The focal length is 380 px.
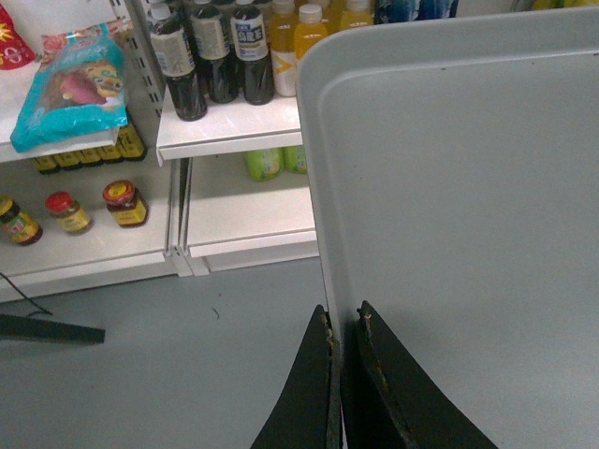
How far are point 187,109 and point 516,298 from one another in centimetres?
76.5

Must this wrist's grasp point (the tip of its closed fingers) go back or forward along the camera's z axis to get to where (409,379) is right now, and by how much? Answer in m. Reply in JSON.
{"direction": "back", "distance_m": 0.029}

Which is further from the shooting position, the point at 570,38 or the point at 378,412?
the point at 570,38

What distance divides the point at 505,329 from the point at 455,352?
1.6 centimetres

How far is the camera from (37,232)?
0.93 m

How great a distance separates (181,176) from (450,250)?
105.3cm

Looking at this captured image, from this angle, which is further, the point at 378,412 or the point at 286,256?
the point at 286,256

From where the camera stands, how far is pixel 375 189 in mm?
130

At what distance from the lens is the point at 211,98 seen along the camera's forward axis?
0.81 m

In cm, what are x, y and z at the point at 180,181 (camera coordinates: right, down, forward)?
(-35.3, -13.9, 105.7)

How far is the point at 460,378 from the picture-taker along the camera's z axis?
9.7 cm

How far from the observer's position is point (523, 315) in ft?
0.34

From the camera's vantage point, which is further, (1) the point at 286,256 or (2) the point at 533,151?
(1) the point at 286,256

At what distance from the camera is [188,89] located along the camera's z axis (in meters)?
0.73

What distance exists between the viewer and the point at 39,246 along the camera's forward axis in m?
0.93

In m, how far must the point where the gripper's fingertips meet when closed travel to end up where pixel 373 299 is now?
0.01

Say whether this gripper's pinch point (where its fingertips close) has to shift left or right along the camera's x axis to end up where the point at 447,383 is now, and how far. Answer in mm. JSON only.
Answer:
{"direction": "right", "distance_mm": 28}

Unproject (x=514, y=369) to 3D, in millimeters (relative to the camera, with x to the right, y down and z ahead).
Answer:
(54, 36, 96)

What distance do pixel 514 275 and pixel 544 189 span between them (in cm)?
3.7

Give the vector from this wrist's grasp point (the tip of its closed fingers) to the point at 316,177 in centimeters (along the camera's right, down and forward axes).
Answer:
(-0.6, -3.9, 1.2)

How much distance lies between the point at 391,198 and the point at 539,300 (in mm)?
53

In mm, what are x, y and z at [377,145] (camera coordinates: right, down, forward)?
(26, -32, 140)

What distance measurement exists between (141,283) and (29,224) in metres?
0.30

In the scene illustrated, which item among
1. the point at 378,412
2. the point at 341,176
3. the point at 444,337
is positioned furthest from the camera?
the point at 341,176

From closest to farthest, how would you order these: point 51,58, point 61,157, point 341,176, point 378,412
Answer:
1. point 378,412
2. point 341,176
3. point 51,58
4. point 61,157

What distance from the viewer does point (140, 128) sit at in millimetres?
1085

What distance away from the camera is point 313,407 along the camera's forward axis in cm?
6.5
